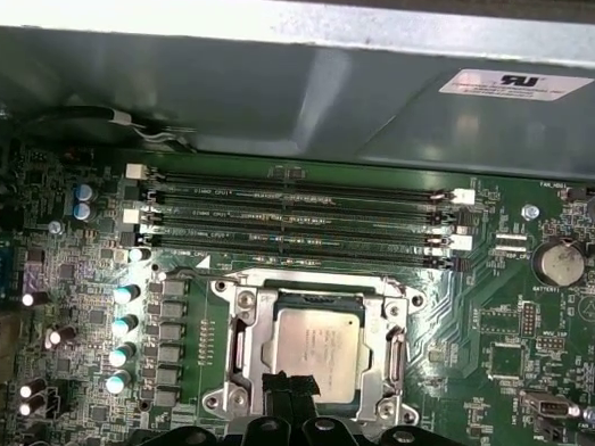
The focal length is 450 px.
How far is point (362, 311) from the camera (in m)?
0.210
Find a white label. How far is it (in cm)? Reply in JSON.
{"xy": [514, 84], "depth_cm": 10.8}
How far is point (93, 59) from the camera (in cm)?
12.3
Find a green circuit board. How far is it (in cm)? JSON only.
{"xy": [500, 333], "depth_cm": 21.5}
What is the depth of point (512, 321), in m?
0.215
